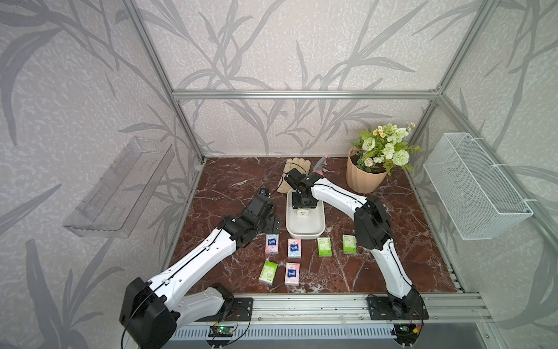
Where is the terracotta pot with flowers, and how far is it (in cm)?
(376, 152), 87.5 cm
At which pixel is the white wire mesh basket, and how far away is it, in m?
(479, 198), 0.632 m
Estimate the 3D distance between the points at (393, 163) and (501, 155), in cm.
32.0
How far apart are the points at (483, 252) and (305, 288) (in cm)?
65.8
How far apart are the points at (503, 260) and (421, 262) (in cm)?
24.9
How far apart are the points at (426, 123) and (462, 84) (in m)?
0.234
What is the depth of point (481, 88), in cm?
77.3
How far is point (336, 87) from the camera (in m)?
0.965
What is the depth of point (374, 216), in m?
0.624
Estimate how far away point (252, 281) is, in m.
0.813
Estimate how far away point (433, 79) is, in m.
0.927
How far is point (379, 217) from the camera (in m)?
0.586
